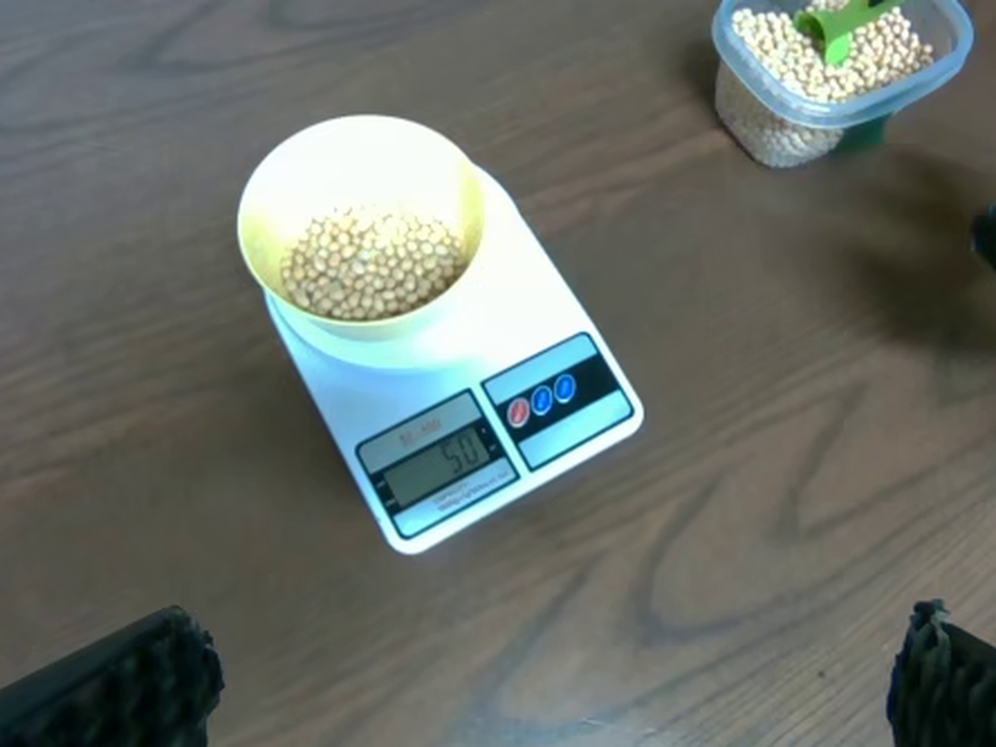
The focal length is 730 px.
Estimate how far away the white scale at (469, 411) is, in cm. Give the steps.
Real span ≈ 14.9 cm
Edge pixels: (331, 432), (573, 295)
Span in the image = √((573 − 331)² + (432 − 295)²) = 278 px
Depth = focal length × real span ÷ span in the image = 730 × 14.9 ÷ 278 = 39.1 cm
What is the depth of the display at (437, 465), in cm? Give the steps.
Real span ≈ 5.1 cm
Edge pixels: (391, 490), (482, 441)
Span in the image = √((482 − 391)² + (490 − 441)²) = 103 px
Depth = focal length × real span ÷ span in the image = 730 × 5.1 ÷ 103 = 36.1 cm
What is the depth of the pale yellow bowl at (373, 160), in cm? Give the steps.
Real span ≈ 11.5 cm
Edge pixels: (238, 228), (481, 228)
Span in the image = 481 − 238 = 243 px
Depth = focal length × real span ÷ span in the image = 730 × 11.5 ÷ 243 = 34.5 cm
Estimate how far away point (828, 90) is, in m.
0.440
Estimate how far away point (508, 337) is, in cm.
39.6
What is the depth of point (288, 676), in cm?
34.3
